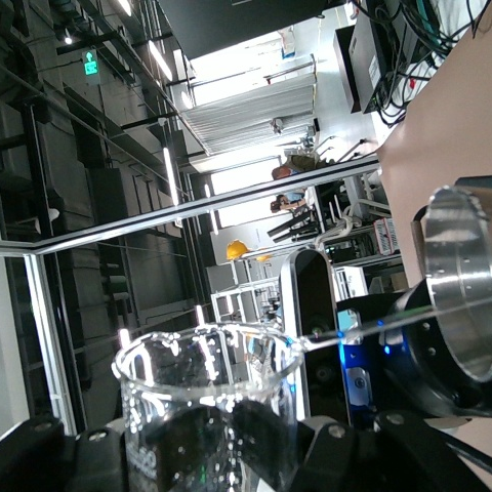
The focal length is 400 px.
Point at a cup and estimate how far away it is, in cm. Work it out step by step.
Location: (209, 388)
Edge pixels: (123, 407), (294, 407)
Span in the image = 294 - 123 = 171 px
Actual span ≈ 4.3 cm
Depth = focal length * actual span / span in the image = 400 * 4.3 / 171 = 10.1 cm
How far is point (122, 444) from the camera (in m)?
0.109
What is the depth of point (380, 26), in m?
0.826
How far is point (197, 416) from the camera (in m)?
0.091
